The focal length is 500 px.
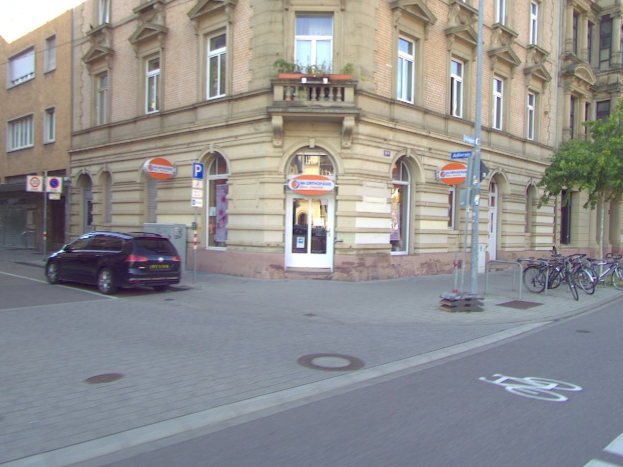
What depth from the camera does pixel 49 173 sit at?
903 inches

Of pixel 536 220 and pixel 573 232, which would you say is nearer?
pixel 536 220

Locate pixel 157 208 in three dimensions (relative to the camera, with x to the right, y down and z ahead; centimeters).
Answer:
(-548, -86, 1745)

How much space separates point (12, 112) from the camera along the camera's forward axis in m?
25.2

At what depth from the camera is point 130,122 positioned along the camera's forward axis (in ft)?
60.5

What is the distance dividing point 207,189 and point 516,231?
1264cm

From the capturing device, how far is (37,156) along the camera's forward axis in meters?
23.3

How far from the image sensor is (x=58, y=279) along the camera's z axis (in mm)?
12897

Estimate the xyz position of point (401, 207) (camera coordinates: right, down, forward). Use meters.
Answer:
(3.13, -0.88, 17.55)

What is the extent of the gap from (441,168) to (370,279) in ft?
16.0

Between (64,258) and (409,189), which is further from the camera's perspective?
(409,189)

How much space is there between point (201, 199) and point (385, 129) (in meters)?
6.24

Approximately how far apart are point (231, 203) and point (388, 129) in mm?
5212

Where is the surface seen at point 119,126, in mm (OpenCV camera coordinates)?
(-7445, -4013, 18950)

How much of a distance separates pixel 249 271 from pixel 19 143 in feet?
59.2

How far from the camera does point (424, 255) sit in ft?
53.8

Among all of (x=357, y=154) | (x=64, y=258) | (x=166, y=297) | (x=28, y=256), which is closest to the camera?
(x=166, y=297)

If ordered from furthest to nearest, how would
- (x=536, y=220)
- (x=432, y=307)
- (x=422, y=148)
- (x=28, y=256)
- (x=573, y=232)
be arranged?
(x=573, y=232) > (x=536, y=220) > (x=28, y=256) > (x=422, y=148) > (x=432, y=307)

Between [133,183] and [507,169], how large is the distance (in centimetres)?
1453

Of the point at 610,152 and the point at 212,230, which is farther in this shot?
the point at 610,152

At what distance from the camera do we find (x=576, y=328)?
859 cm

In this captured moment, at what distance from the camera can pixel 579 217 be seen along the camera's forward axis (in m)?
25.3

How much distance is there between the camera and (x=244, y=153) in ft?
48.0
